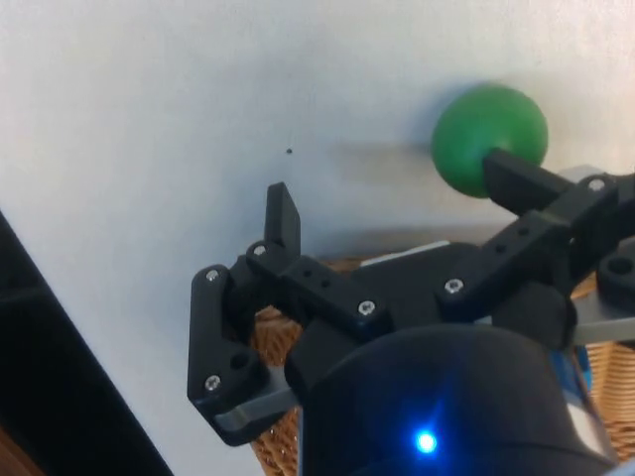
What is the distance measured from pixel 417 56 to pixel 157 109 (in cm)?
11.8

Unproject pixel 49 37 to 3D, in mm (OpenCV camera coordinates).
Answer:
(-114, -89, 256)

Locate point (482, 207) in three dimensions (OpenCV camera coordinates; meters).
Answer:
(0.078, -0.020, 0.288)

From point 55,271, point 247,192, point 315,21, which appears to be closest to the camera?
point 315,21

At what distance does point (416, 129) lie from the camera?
0.865 feet

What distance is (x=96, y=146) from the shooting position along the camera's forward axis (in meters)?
0.292

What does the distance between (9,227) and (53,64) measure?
0.384ft

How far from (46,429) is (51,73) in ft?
1.574

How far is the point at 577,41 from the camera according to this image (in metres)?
0.229

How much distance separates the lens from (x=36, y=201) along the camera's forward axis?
32.3cm

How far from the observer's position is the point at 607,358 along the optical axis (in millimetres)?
329

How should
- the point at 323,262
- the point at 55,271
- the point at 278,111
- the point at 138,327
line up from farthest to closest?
the point at 138,327
the point at 55,271
the point at 323,262
the point at 278,111

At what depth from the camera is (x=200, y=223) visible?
0.319 meters

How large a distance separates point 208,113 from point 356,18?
0.079 m

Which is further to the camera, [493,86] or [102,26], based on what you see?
[102,26]

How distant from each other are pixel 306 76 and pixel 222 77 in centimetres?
3.6

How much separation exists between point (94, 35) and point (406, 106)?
0.437ft

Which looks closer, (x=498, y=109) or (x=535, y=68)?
(x=498, y=109)

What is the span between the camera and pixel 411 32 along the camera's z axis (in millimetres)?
235

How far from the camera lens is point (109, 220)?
1.070 ft

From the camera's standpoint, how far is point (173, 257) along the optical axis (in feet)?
1.115

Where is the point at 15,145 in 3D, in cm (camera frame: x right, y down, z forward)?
(-14.9, -5.1, 29.8)

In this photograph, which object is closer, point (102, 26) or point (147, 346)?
point (102, 26)
